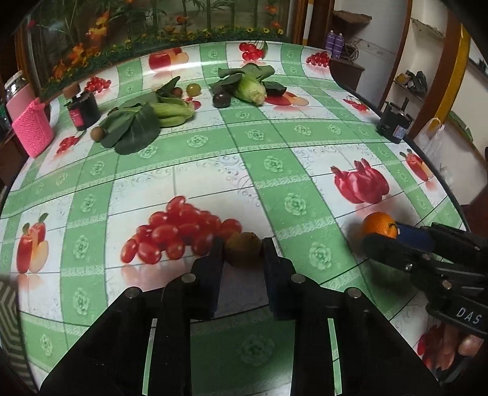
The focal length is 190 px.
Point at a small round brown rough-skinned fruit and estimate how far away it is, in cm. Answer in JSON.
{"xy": [243, 248], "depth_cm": 10.9}
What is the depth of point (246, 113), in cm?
24.6
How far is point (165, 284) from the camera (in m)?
0.112
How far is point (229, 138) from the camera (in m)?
0.207
